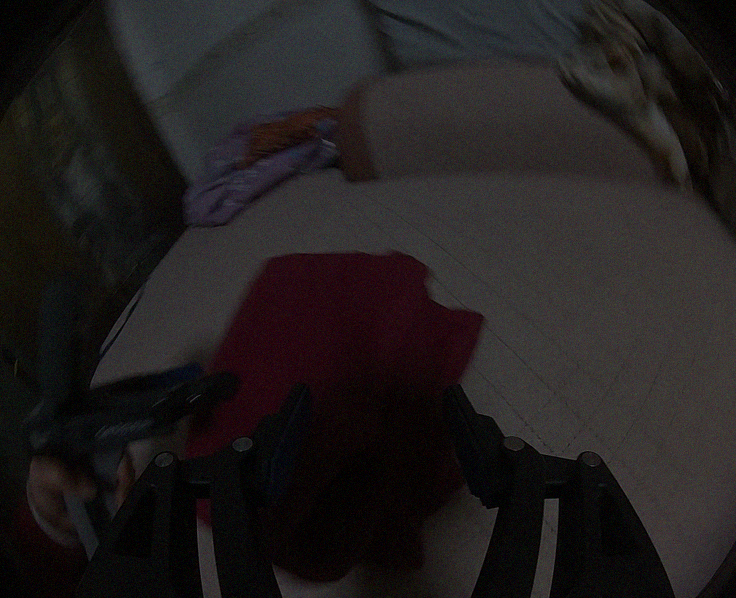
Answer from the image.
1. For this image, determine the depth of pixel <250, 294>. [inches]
Approx. 9.5 in.
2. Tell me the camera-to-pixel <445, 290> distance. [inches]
Approx. 10.7 in.
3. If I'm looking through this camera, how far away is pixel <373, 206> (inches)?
Approx. 16.9 in.
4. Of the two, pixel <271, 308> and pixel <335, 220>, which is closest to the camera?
Pixel <271, 308>.
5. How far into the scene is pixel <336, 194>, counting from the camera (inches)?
Approx. 20.3 in.
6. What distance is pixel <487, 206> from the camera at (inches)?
Approx. 13.7 in.
